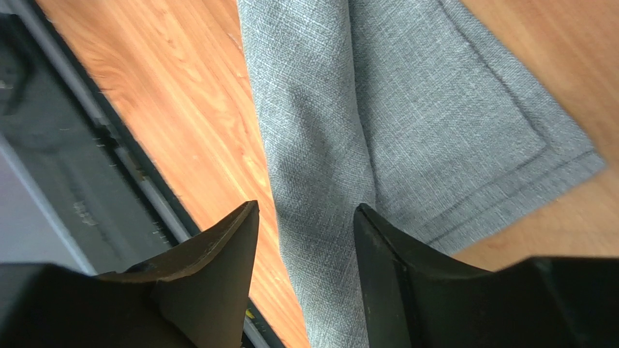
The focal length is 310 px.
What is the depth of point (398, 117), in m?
0.16
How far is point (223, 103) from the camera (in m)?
0.20
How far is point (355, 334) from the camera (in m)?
0.15
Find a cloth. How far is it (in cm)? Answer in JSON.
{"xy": [416, 127], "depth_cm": 15.6}
